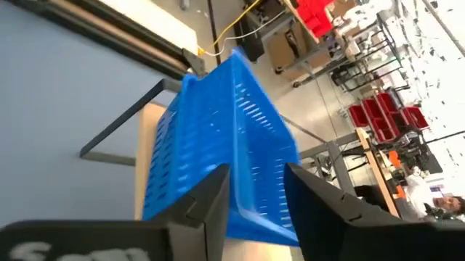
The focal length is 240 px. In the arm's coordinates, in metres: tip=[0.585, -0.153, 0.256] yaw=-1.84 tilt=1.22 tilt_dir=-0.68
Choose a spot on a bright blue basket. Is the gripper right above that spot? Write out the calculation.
Bright blue basket: pixel (217, 156)
Where the gripper would land: (66, 253)
Error right in the image ≈ 0.001 m
Error up in the image ≈ 0.022 m
Image right, in the arm's axes = (cos(yaw), sin(yaw)) = (cos(-1.84), sin(-1.84)) = (-0.266, -0.964)
Image up, in the arm's axes = (-sin(yaw), cos(yaw)) = (0.964, -0.266)
Move = error right · image right + error up · image up = 0.001 · (-0.266, -0.964) + 0.022 · (0.964, -0.266) = (0.021, -0.007) m
Goal = tip + move = (0.585, -0.153) + (0.021, -0.007) = (0.606, -0.160) m
Distance to move = √(0.021² + (-0.007)²) = 0.022 m
Lined up (within 0.02 m)? 0.022 ≥ 0.02, so no
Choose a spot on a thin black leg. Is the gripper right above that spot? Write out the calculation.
Thin black leg: pixel (119, 122)
Where the gripper would land: (66, 253)
Error right in the image ≈ -0.026 m, after correcting for the viewing angle (in raw pixels, the point is right of the landing spot)
Error up in the image ≈ 0.100 m
Image right, in the arm's axes = (cos(yaw), sin(yaw)) = (cos(-1.84), sin(-1.84)) = (-0.266, -0.964)
Image up, in the arm's axes = (-sin(yaw), cos(yaw)) = (0.964, -0.266)
Move = error right · image right + error up · image up = -0.026 · (-0.266, -0.964) + 0.100 · (0.964, -0.266) = (0.103, -0.002) m
Goal = tip + move = (0.585, -0.153) + (0.103, -0.002) = (0.688, -0.155) m
Distance to move = √(0.103² + (-0.002)²) = 0.103 m
Lined up (within 0.02 m)? 0.103 ≥ 0.02, so no
